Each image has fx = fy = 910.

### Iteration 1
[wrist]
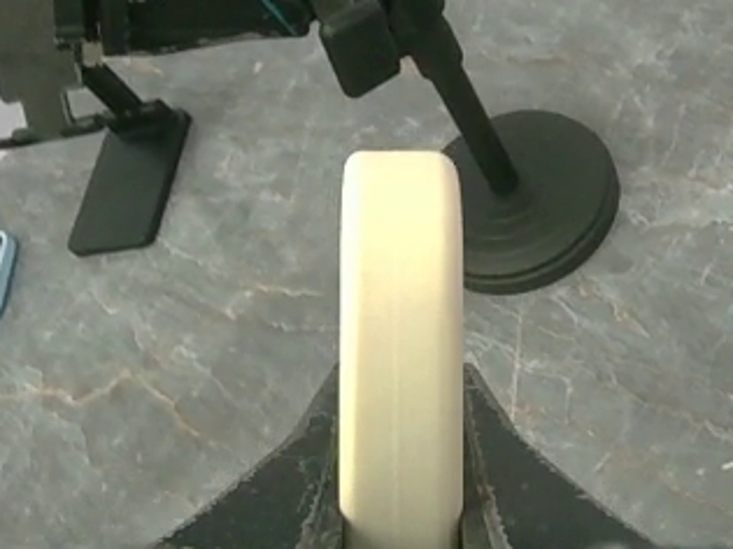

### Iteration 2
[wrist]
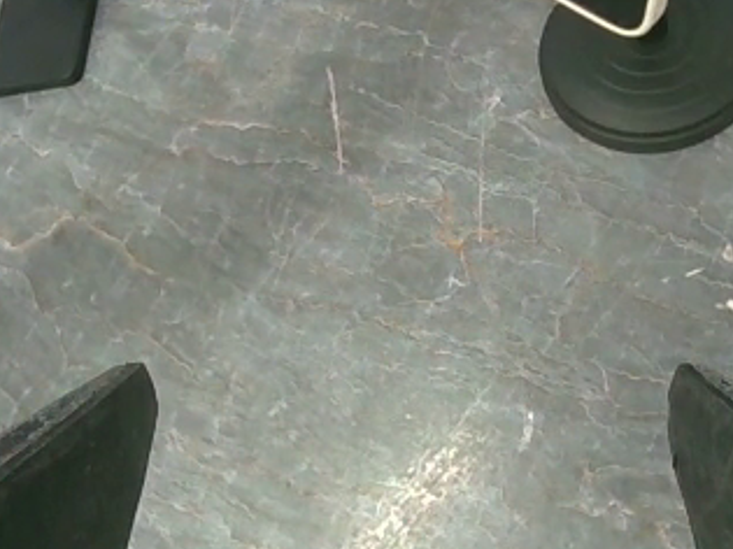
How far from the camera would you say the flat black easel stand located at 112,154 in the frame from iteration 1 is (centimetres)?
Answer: Roughly 66.8cm
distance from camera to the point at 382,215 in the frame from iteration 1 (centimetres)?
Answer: Roughly 9.0cm
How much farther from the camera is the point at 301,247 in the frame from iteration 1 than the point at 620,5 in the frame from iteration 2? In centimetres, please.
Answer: 22.7cm
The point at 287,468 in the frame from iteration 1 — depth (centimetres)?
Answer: Roughly 10.0cm
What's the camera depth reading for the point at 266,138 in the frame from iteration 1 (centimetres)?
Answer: Roughly 61.6cm
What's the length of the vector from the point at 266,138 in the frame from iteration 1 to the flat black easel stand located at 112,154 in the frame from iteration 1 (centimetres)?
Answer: Roughly 12.7cm
